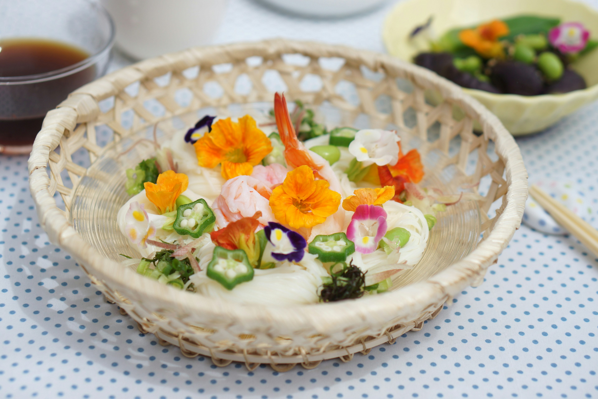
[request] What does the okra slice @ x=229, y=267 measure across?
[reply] 2.1 cm
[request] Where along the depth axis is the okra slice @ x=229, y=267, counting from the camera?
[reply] 30.2 cm
